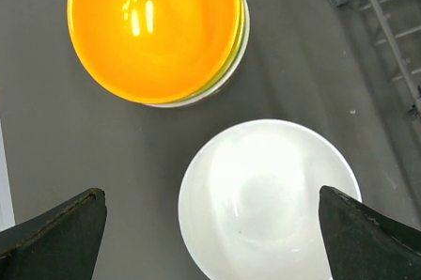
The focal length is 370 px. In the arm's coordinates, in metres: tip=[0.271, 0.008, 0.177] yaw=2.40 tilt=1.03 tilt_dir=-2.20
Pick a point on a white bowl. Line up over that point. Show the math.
White bowl: pixel (269, 209)
Where the gripper would land: (247, 198)
Offset right in the picture ≈ 0.017 m
Offset up in the picture ≈ -0.008 m
Picture right, in the arm's axes = (cos(yaw), sin(yaw)) = (cos(2.40), sin(2.40)) = (-0.737, 0.675)
Picture up, in the arm's axes = (-sin(yaw), cos(yaw)) = (-0.675, -0.737)
Move = offset right × picture right + offset up × picture up = 0.017 × (-0.737, 0.675) + (-0.008) × (-0.675, -0.737) = (-0.007, 0.017) m
Goal = tip + move = (0.271, 0.008) + (-0.007, 0.017) = (0.264, 0.025) m
Length of the move = √((-0.007)² + 0.017²) = 0.018 m
Lined up before moving (within 0.02 m)? 0.018 < 0.02, so yes
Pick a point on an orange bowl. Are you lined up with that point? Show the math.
Orange bowl: pixel (154, 8)
Where the gripper would land: (247, 198)
Offset right in the picture ≈ -0.053 m
Offset up in the picture ≈ 0.129 m
Picture right, in the arm's axes = (cos(yaw), sin(yaw)) = (cos(2.40), sin(2.40)) = (-0.737, 0.675)
Picture up, in the arm's axes = (-sin(yaw), cos(yaw)) = (-0.675, -0.737)
Move = offset right × picture right + offset up × picture up = -0.053 × (-0.737, 0.675) + 0.129 × (-0.675, -0.737) = (-0.048, -0.131) m
Goal = tip + move = (0.271, 0.008) + (-0.048, -0.131) = (0.223, -0.123) m
Length of the move = √((-0.048)² + (-0.131)²) = 0.140 m
Lined up (within 0.02 m)? 0.140 ≥ 0.02, so no
